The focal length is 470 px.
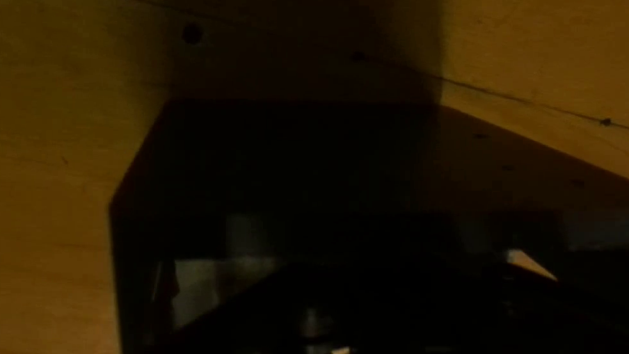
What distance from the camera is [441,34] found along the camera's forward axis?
0.23 metres

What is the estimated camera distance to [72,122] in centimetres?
21.0

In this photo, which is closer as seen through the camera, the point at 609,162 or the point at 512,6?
the point at 512,6

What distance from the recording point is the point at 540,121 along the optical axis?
25.3cm

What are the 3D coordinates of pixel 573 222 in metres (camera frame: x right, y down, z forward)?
(0.061, 0.011, 0.115)

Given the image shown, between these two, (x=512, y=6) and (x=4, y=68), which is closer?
(x=4, y=68)

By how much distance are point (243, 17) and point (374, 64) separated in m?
0.07

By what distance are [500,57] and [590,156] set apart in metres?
0.08

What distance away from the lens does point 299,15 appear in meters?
0.21

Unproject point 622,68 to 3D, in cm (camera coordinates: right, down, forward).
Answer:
(15.8, -5.6, 25.1)

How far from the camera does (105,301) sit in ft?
0.80

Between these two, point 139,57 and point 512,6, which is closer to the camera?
point 139,57

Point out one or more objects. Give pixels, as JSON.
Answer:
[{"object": "white towel", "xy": [196, 287]}]

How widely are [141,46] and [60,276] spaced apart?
12.6 cm

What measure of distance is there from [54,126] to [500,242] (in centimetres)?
19.3

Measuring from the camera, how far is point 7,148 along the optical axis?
0.21 metres

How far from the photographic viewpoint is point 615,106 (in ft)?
0.85

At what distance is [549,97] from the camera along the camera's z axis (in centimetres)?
24.9
